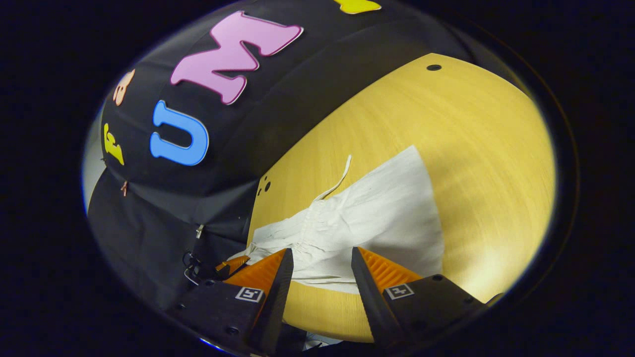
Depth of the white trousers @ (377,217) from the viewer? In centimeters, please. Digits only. 25
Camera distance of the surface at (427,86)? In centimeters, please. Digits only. 27
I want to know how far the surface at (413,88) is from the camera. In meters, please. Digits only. 0.31
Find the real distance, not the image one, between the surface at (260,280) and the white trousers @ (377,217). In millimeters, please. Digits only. 213
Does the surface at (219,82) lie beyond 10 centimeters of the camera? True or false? True
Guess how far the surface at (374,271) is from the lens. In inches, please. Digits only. 4
